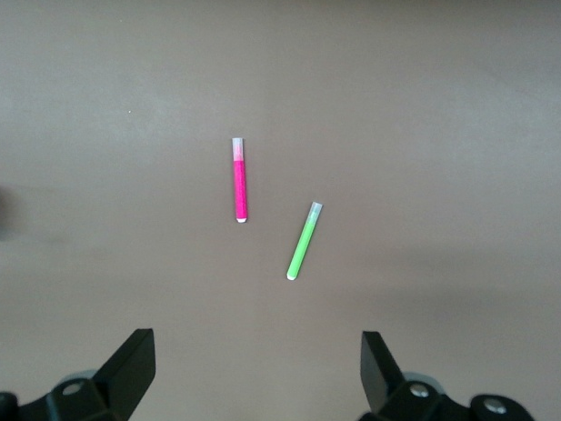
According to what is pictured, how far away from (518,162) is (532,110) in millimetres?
80

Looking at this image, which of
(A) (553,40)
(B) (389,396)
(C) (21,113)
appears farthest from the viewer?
(C) (21,113)

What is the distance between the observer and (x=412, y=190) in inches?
21.88

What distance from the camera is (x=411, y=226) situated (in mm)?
563

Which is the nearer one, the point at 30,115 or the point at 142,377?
the point at 142,377

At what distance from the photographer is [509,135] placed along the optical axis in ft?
1.768

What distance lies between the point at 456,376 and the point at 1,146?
2.778ft

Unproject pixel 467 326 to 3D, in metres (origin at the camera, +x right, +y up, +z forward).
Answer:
(0.313, -0.195, 0.579)

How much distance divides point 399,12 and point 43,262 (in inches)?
27.42

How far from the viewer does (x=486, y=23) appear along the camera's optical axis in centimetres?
52.0

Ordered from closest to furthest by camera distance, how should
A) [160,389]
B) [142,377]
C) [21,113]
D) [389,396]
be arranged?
[389,396], [142,377], [21,113], [160,389]

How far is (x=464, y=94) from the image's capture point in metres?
0.534

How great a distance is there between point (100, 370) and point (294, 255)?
1.513 ft

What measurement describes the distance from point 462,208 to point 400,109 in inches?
7.34

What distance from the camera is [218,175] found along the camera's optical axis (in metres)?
0.565

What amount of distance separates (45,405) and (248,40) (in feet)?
1.764

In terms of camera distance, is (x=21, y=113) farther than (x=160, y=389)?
No

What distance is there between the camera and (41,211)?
58.0 cm

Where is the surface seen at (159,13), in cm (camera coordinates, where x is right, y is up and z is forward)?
(-18.4, 30.1, 53.7)

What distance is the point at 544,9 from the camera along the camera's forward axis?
515 mm

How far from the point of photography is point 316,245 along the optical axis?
57.2 centimetres

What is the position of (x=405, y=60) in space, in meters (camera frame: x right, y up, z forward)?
(0.190, 0.229, 0.532)
